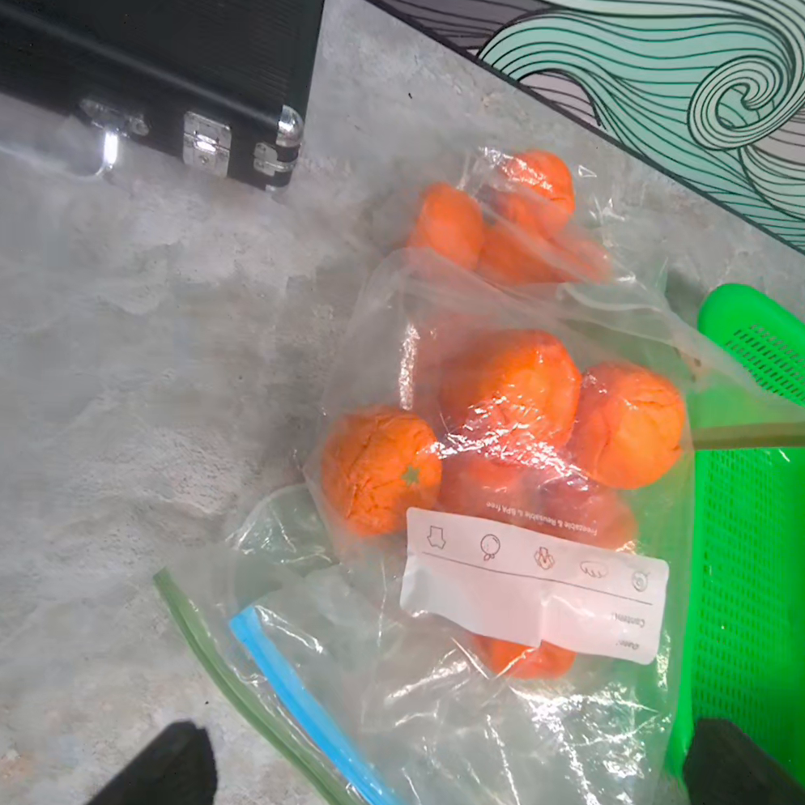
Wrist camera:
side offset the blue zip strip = 65 mm left
